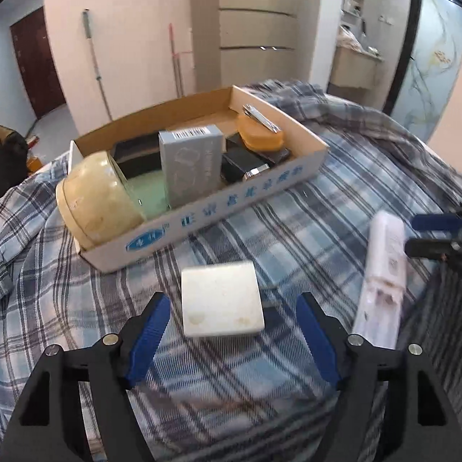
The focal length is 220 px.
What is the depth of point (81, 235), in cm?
11.8
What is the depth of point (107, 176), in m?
0.12
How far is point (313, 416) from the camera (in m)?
0.09
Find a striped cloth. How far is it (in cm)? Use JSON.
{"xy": [230, 399], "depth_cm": 10.4}
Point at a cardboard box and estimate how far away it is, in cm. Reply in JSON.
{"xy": [218, 107], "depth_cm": 28.9}
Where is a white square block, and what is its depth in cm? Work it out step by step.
Location: (220, 297)
Endpoints: (182, 304), (259, 296)
Size in the image = √((259 − 182)² + (304 − 296)²) = 77 px
Real size ≈ 4.8 cm
Depth = focal length × real size / size in the image = 220 × 4.8 / 77 = 13.7 cm
